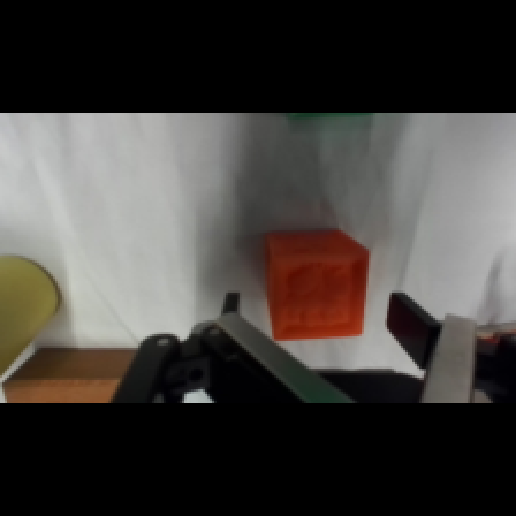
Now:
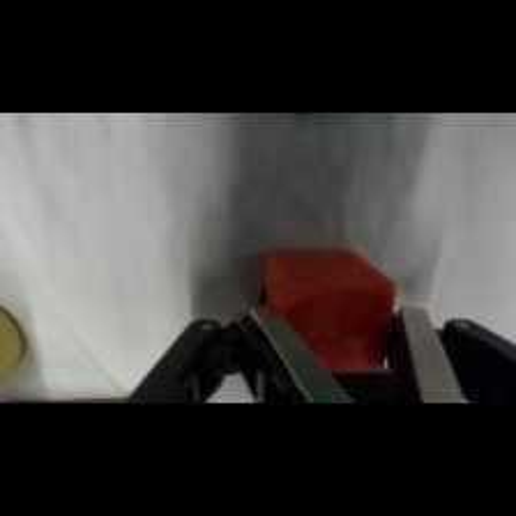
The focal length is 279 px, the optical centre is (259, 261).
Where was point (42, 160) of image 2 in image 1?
[82, 145]
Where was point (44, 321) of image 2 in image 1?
[77, 280]
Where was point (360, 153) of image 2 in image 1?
[343, 149]
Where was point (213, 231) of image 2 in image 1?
[219, 210]
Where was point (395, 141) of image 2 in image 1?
[372, 141]
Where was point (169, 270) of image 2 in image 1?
[182, 242]
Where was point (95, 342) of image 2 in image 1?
[118, 300]
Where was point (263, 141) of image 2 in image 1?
[264, 137]
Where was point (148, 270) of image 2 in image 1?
[165, 241]
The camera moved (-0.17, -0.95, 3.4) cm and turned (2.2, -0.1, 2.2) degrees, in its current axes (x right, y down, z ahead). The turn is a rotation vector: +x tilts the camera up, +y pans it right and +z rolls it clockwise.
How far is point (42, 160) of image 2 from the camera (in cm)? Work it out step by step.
In image 1: (82, 145)
Lens distortion: small
With the camera's turn undone = (82, 145) rotated by (-2.2, 0.1, -2.2) degrees = (81, 164)
Shift in x = 81 - 42 = 39 px
Pixels from centre = 81 - 259 = -178 px
Depth = (focal length * move right - pixels from centre * move ahead) / shift = (279 * (-0.17) - (-178) * 3.4) / 39 = (-47.43 - (-605.2)) / 39 = 557.77 / 39 = 14.3 cm
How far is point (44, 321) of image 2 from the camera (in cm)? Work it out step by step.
In image 1: (77, 280)
Lens distortion: small
With the camera's turn undone = (77, 280) rotated by (-2.2, 0.1, -2.2) degrees = (78, 298)
Shift in x = 78 - 44 = 34 px
Pixels from centre = 78 - 259 = -181 px
Depth = (focal length * move right - pixels from centre * move ahead) / shift = (279 * (-0.17) - (-181) * 3.4) / 34 = (-47.43 - (-615.4)) / 34 = 567.97 / 34 = 16.7 cm
